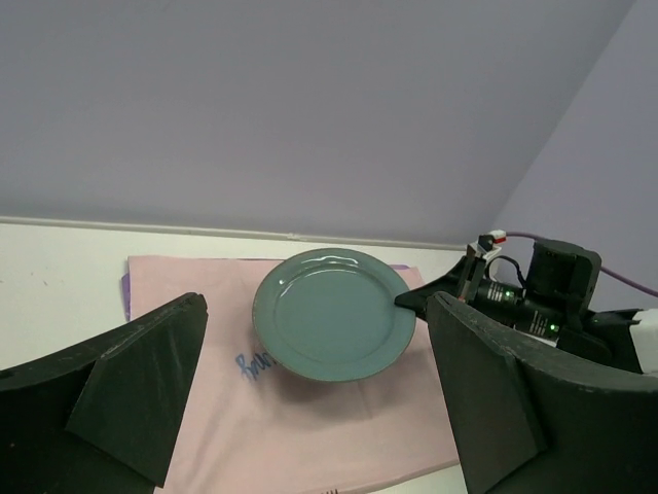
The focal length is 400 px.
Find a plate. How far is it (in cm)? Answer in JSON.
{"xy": [327, 321], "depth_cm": 53.4}
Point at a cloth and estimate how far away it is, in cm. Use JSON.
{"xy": [265, 429], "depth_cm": 48.0}
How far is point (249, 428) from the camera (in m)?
0.473
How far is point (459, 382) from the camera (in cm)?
11.6
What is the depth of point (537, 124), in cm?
89.8
